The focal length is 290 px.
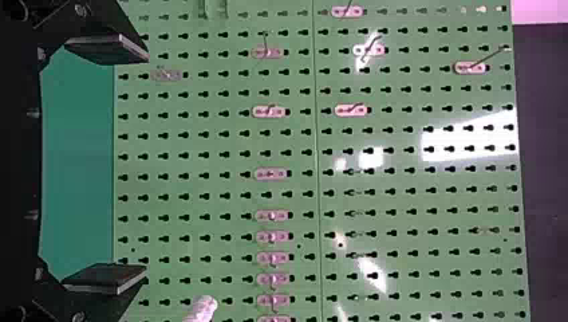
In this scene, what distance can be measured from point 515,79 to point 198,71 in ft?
2.728

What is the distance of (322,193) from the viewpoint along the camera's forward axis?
0.697 metres

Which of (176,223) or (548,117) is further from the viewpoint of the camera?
(548,117)

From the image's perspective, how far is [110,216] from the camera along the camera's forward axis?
684mm

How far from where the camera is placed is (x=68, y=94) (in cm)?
55.9

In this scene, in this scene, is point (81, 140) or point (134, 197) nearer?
point (81, 140)

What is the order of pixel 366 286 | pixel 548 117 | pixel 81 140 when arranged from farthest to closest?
1. pixel 548 117
2. pixel 366 286
3. pixel 81 140

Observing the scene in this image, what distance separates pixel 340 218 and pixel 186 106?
1.518 feet

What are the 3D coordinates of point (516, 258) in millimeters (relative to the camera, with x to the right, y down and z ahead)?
(561, 229, 689)

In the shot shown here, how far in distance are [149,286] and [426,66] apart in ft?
2.831

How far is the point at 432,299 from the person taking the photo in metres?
0.685

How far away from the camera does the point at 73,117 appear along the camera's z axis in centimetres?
56.8

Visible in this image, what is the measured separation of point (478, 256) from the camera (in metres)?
0.690

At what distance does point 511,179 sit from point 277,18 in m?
0.697

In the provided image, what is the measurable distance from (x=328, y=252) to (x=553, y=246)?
1.989ft

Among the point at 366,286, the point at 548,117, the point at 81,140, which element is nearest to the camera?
the point at 81,140

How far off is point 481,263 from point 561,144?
0.399 meters

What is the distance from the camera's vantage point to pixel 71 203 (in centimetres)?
56.2

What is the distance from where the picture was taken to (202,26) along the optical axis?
2.358 feet

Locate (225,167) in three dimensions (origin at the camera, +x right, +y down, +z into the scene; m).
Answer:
(-0.139, 0.010, 0.701)

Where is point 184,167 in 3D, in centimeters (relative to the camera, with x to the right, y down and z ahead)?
(-24.0, 1.0, 70.1)

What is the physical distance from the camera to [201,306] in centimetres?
42.6
